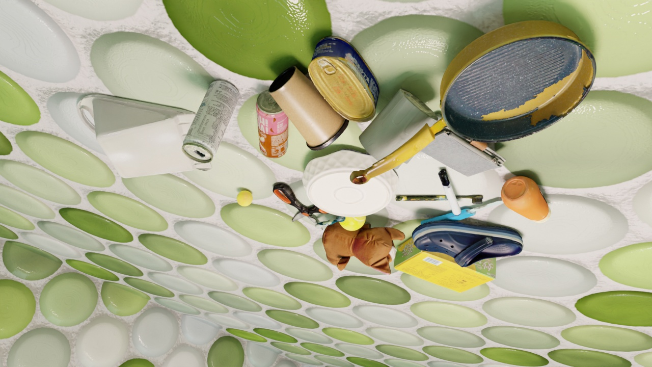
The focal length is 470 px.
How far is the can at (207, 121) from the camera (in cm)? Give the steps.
Edges: (229, 82), (193, 159)
Actual span across the view: about 15.1 cm
Span in pixels = sqrt((229 - 193)^2 + (159 - 82)^2) = 85 px
Depth = focal length * actual span / span in pixels = 470 * 15.1 / 85 = 83.5 cm
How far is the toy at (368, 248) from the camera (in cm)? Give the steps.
Edges: (323, 232), (404, 238)
Actual span across the view: about 20.0 cm
Span in pixels = sqrt((404 - 323)^2 + (238 - 232)^2) = 81 px
Depth = focal length * actual span / span in pixels = 470 * 20.0 / 81 = 116.0 cm
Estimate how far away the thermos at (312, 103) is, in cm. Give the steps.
Edges: (276, 77), (334, 140)
Actual span across the view: about 14.5 cm
Span in pixels = sqrt((334 - 276)^2 + (140 - 77)^2) = 86 px
Depth = focal length * actual span / span in pixels = 470 * 14.5 / 86 = 79.2 cm
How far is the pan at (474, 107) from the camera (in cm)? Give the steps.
Edges: (355, 183), (569, 29)
Actual span across the view: about 37.3 cm
Span in pixels = sqrt((569 - 355)^2 + (183 - 29)^2) = 264 px
Depth = focal length * actual span / span in pixels = 470 * 37.3 / 264 = 66.4 cm
